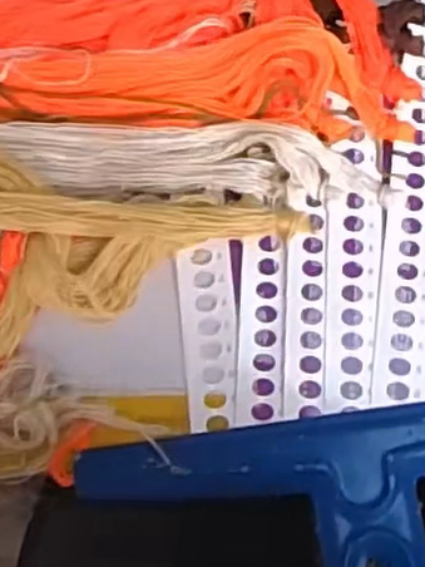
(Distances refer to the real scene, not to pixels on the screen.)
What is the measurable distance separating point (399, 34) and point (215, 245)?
0.165 m

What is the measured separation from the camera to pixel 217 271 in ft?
1.524

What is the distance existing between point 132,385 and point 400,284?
0.518 ft

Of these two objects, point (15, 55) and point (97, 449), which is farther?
point (15, 55)

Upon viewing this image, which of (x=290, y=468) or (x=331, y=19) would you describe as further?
(x=331, y=19)

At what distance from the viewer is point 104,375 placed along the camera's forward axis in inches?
17.83

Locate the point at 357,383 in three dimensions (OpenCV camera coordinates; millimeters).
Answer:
(79, 54, 447)

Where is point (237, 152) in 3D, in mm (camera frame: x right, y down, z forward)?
(14, -74, 468)

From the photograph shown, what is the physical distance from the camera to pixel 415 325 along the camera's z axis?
0.454m

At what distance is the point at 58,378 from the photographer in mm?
451

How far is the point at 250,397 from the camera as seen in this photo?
0.448 m

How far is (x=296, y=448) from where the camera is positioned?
0.437m

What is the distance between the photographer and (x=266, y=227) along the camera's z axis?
45.6cm

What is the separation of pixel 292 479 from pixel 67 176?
8.24 inches

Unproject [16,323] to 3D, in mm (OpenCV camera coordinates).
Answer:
(-105, 21, 452)

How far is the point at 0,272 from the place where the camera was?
45.8 cm

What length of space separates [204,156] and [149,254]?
0.210ft

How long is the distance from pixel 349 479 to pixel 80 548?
0.757ft

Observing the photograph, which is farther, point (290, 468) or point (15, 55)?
point (15, 55)

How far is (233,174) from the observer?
0.468 metres

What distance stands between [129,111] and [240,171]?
0.072m
